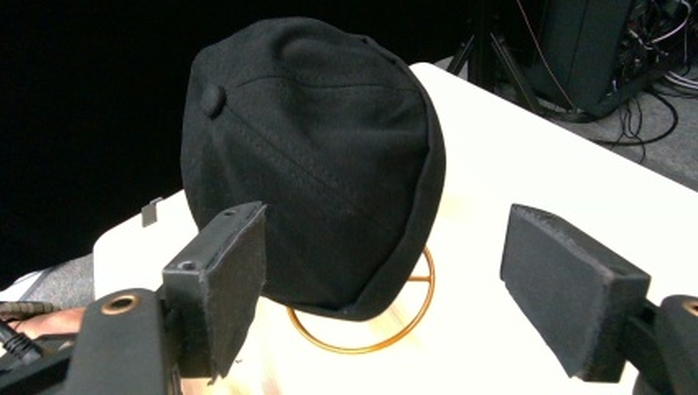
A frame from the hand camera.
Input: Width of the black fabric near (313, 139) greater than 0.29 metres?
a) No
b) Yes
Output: a
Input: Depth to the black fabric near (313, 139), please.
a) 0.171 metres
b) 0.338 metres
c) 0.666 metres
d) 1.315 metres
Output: a
